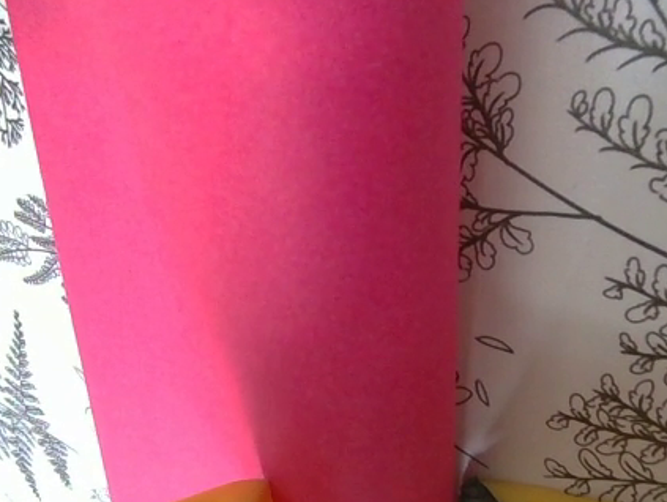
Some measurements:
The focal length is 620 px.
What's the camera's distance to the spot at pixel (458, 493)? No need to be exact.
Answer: 9 cm
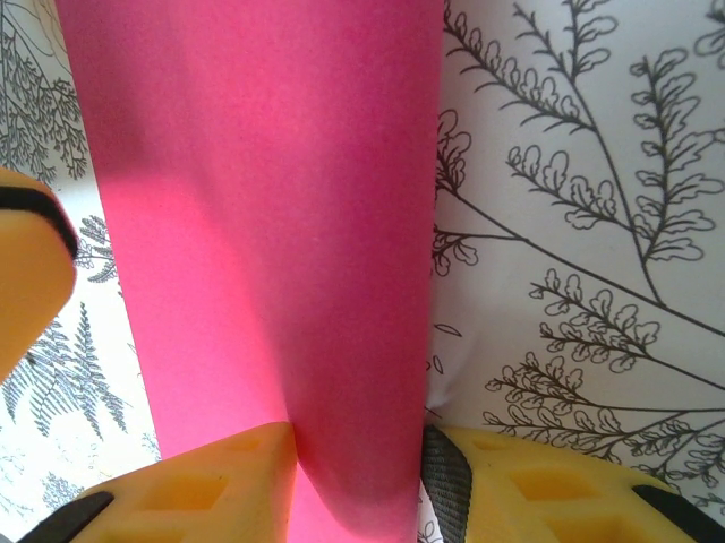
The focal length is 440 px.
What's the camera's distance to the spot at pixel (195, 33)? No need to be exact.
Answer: 7 cm
